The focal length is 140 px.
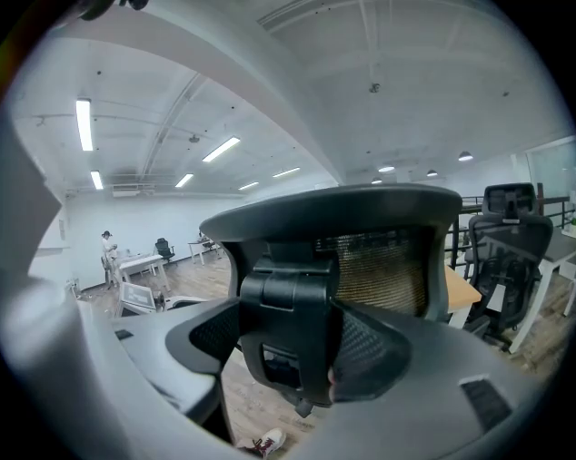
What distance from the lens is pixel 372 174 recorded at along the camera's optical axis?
17.266ft

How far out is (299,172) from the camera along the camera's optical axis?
17.907ft

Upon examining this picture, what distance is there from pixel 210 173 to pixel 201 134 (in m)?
2.559

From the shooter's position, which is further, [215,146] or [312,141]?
[215,146]

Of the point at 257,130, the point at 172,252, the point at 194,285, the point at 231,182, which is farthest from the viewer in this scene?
the point at 231,182

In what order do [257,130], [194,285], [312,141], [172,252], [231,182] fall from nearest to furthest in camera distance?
1. [312,141]
2. [194,285]
3. [257,130]
4. [172,252]
5. [231,182]

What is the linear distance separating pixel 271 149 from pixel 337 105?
2.476m

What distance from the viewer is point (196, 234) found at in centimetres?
523.8

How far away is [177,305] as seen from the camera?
0.236m

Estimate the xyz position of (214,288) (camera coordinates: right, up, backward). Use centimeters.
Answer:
(-130.7, -106.1, -217.6)

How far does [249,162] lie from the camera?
4747 millimetres

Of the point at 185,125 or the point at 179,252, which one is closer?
the point at 185,125

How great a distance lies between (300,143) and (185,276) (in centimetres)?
385.5

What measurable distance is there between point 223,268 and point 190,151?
3.385m

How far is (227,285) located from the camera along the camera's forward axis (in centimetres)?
230.5

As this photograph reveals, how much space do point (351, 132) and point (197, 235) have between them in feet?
21.979

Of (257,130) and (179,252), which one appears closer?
(257,130)

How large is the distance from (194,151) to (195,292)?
367.9cm

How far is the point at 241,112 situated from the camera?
2.204m

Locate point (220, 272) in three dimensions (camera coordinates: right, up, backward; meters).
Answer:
(-1.611, -1.021, -2.997)

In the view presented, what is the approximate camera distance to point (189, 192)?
4.719 metres

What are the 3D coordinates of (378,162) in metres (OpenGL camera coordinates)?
(3.628, 2.692, -4.583)

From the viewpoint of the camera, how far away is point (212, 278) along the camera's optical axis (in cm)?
265.5
